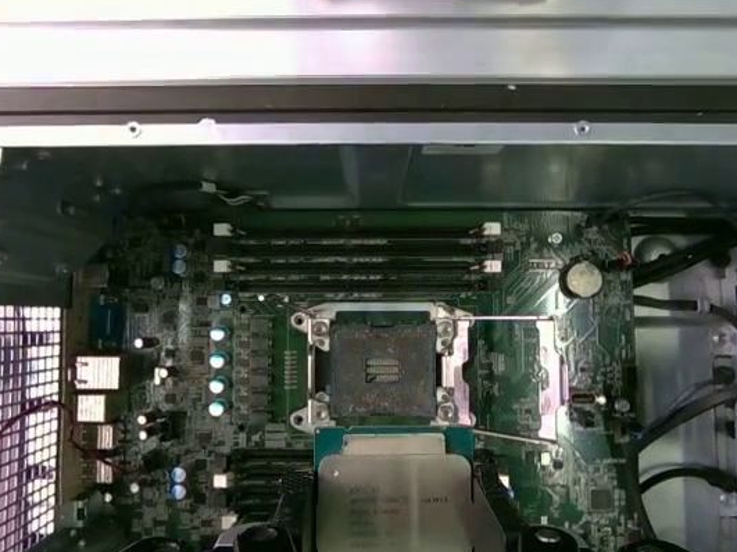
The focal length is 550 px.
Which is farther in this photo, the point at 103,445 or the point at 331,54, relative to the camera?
the point at 331,54

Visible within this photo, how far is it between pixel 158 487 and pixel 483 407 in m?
0.19

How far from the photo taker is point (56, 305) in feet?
0.89

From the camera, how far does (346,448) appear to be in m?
0.15

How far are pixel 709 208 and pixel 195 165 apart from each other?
0.28 m

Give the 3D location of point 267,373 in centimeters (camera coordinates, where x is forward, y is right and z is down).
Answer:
(30.4, -5.6, 5.4)

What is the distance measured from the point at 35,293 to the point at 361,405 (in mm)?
172

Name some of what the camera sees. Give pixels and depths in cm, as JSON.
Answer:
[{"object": "green circuit board", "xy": [530, 272], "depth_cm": 31.5}, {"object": "cpu cover", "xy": [544, 404], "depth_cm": 30.9}]

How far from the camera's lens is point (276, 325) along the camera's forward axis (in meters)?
0.31

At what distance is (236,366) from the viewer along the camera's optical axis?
309 mm

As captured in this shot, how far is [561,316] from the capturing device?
313 mm

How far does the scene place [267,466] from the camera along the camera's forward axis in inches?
11.93

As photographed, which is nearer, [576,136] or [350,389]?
[576,136]

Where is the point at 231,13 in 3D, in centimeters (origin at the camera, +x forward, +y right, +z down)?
(33.9, -8.5, -16.3)

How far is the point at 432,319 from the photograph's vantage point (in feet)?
1.02

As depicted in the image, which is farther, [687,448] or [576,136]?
[687,448]

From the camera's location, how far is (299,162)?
225 mm

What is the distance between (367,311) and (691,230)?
202 mm
